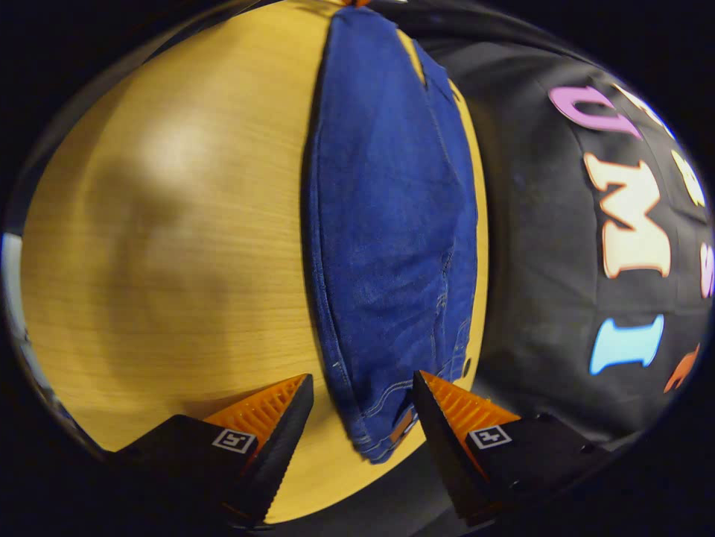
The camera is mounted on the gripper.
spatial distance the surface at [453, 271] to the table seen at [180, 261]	32.4cm.
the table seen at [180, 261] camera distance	7.7cm.
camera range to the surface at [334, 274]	13.6cm.
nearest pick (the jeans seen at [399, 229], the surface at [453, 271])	The jeans seen at [399, 229].
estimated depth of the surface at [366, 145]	15.7cm.
